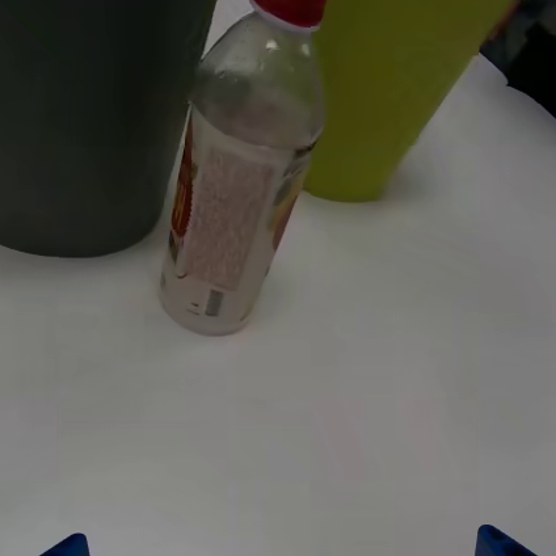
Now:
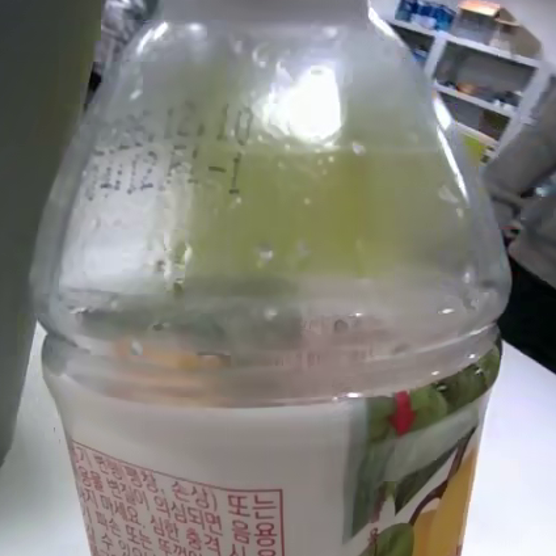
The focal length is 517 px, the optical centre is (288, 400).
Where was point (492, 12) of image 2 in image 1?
out of view
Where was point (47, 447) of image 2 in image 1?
hidden
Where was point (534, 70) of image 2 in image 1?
out of view
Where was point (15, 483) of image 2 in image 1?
hidden
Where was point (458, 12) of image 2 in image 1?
out of view
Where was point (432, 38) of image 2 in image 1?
out of view
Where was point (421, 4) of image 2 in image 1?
out of view
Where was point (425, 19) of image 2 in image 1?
out of view
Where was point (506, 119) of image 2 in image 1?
out of view
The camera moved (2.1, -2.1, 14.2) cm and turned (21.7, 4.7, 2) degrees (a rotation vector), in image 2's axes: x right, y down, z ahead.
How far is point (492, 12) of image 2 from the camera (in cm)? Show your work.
Match in image 1: out of view, so can't triangulate
Estimated depth ≈ 268.6 cm
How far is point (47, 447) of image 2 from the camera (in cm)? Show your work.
Match in image 1: hidden, so can't triangulate
Estimated depth ≈ 29.6 cm
